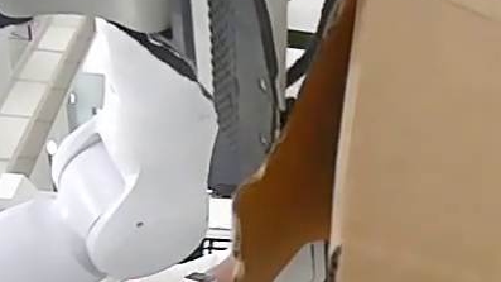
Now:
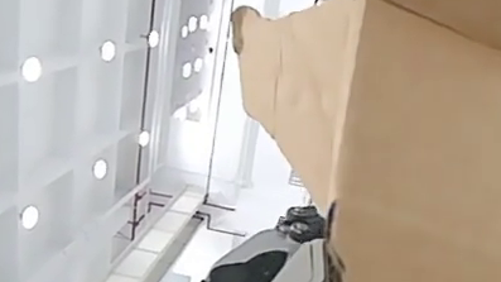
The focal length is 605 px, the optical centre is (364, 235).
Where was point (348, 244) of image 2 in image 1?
moved
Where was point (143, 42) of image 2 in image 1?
out of view
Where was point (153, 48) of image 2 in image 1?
out of view
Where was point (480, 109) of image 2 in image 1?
moved
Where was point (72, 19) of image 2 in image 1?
out of view
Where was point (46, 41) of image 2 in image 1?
out of view
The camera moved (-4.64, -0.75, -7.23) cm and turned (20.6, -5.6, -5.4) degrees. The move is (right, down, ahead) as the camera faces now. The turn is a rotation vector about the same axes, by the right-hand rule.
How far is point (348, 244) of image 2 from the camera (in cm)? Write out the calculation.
In image 1: it moved, so can't triangulate
Estimated depth ≈ 7.7 cm
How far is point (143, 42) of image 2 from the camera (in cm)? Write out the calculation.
In image 1: out of view, so can't triangulate
Estimated depth ≈ 670.4 cm
